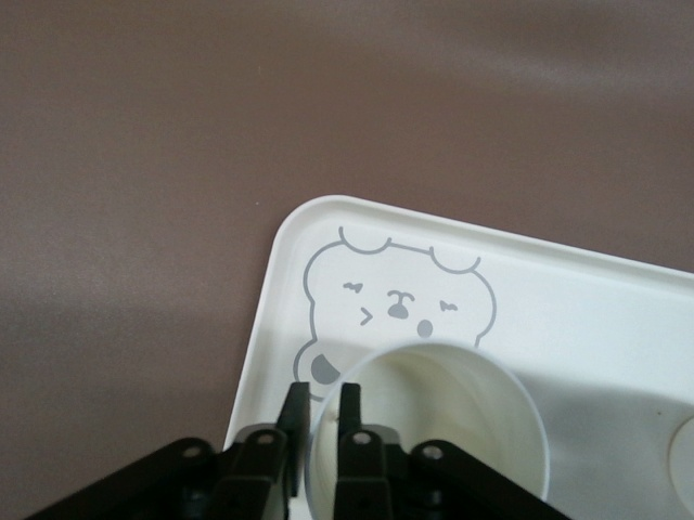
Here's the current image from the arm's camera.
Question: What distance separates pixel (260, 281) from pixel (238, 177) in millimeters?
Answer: approximately 59 mm

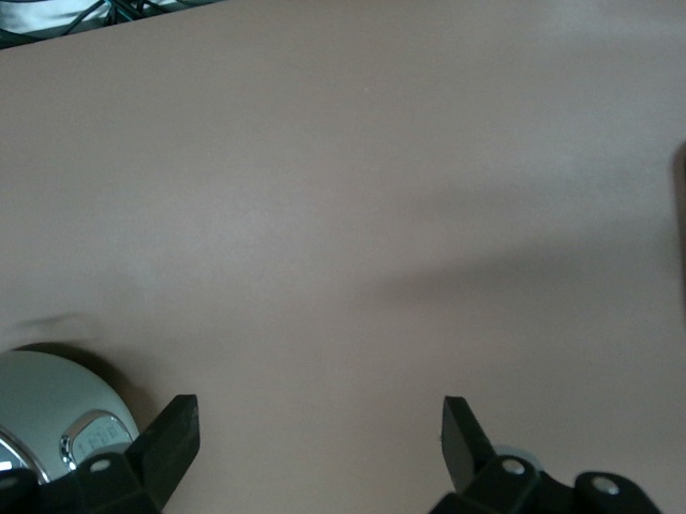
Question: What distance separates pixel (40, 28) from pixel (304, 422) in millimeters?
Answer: approximately 512 mm

